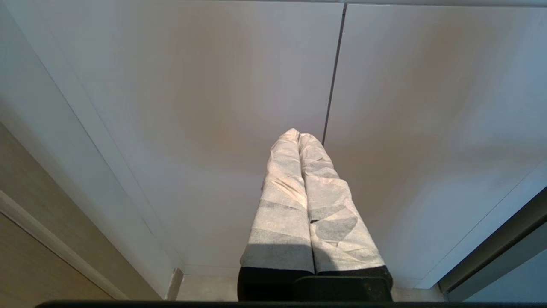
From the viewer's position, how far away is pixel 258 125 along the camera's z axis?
19.92 inches

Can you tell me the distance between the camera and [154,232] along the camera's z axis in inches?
33.71

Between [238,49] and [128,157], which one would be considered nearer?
[238,49]

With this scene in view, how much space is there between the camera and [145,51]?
42.8 cm

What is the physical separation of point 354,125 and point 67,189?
0.549m

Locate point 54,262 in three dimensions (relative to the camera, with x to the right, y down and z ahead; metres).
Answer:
(-0.400, 0.191, 0.500)

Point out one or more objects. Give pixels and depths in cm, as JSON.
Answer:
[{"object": "cabinet doors", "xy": [192, 107], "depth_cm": 49.5}]

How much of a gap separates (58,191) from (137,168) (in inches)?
6.40

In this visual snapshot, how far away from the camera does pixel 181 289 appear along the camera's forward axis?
1.086 meters

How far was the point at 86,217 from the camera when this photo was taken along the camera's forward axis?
0.570 m

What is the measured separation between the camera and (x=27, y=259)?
45.3 centimetres

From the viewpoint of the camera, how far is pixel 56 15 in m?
0.407

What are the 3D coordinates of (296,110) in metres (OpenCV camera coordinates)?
(0.038, -0.081, 0.472)

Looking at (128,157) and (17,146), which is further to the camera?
(128,157)

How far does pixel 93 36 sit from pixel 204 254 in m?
0.730

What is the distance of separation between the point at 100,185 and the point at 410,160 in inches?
25.86

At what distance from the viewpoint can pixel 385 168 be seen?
52.3 centimetres

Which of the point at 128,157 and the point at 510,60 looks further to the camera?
the point at 128,157
